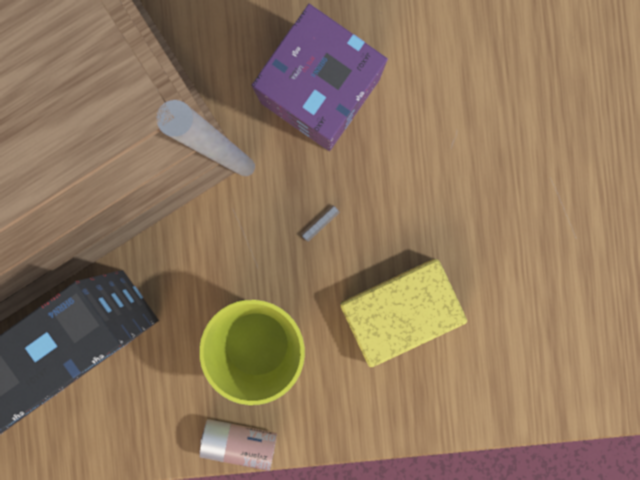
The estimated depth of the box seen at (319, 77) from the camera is 1.2 m.
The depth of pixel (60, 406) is 1.4 m.
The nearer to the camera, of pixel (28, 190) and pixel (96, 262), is pixel (28, 190).
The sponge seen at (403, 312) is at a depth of 1.3 m.
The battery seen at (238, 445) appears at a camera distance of 1.3 m.
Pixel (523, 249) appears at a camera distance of 1.4 m.
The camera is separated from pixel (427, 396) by 1.4 m.
